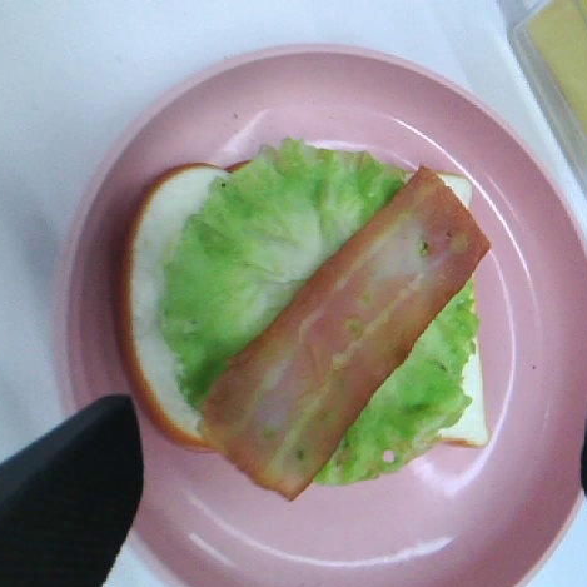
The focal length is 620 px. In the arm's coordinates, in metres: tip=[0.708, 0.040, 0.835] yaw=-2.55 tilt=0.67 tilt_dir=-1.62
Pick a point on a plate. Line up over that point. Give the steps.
Plate: at (462, 525)
Spot straight below the gripper: (246, 409)
Error right in the image ≈ 0.095 m
Error up in the image ≈ -0.047 m
Image right, in the arm's axes = (cos(yaw), sin(yaw)) = (cos(-2.55), sin(-2.55)) = (-0.830, -0.558)
Image up, in the arm's axes = (-sin(yaw), cos(yaw)) = (0.558, -0.830)
Move = error right × image right + error up × image up = 0.095 × (-0.830, -0.558) + (-0.047) × (0.558, -0.830) = (-0.105, -0.014) m
Target = tip + move = (0.708, 0.040) + (-0.105, -0.014) = (0.603, 0.026) m
Length of the move = √((-0.105)² + (-0.014)²) = 0.106 m
Lined up already (within 0.02 m)? 0.106 ≥ 0.02, so no
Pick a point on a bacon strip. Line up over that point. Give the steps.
Bacon strip: at (279, 412)
Spot straight below the gripper: (246, 409)
Error right in the image ≈ 0.010 m
Error up in the image ≈ -0.001 m
Image right, in the arm's axes = (cos(yaw), sin(yaw)) = (cos(-2.55), sin(-2.55)) = (-0.830, -0.558)
Image up, in the arm's axes = (-sin(yaw), cos(yaw)) = (0.558, -0.830)
Move = error right × image right + error up × image up = 0.010 × (-0.830, -0.558) + (-0.001) × (0.558, -0.830) = (-0.009, -0.005) m
Target = tip + move = (0.708, 0.040) + (-0.009, -0.005) = (0.699, 0.035) m
Length of the move = √((-0.009)² + (-0.005)²) = 0.010 m
Lined up already (within 0.02 m)? 0.010 < 0.02, so yes
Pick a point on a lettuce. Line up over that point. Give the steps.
Lettuce: at (270, 222)
Spot straight below the gripper: (246, 409)
Error right in the image ≈ 0.007 m
Error up in the image ≈ 0.063 m
Image right, in the arm's axes = (cos(yaw), sin(yaw)) = (cos(-2.55), sin(-2.55)) = (-0.830, -0.558)
Image up, in the arm's axes = (-sin(yaw), cos(yaw)) = (0.558, -0.830)
Move = error right × image right + error up × image up = 0.007 × (-0.830, -0.558) + 0.063 × (0.558, -0.830) = (0.029, -0.056) m
Target = tip + move = (0.708, 0.040) + (0.029, -0.056) = (0.737, -0.016) m
Length of the move = √(0.029² + (-0.056)²) = 0.063 m
Lined up already (within 0.02 m)? 0.063 ≥ 0.02, so no
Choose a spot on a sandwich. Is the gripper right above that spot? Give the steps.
Sandwich: at (234, 297)
Spot straight below the gripper: (246, 409)
Error right in the image ≈ -0.005 m
Error up in the image ≈ 0.036 m
Image right, in the arm's axes = (cos(yaw), sin(yaw)) = (cos(-2.55), sin(-2.55)) = (-0.830, -0.558)
Image up, in the arm's axes = (-sin(yaw), cos(yaw)) = (0.558, -0.830)
Move = error right × image right + error up × image up = -0.005 × (-0.830, -0.558) + 0.036 × (0.558, -0.830) = (0.024, -0.027) m
Target = tip + move = (0.708, 0.040) + (0.024, -0.027) = (0.732, 0.013) m
Length of the move = √(0.024² + (-0.027)²) = 0.036 m
Lined up (within 0.02 m)? 0.036 ≥ 0.02, so no
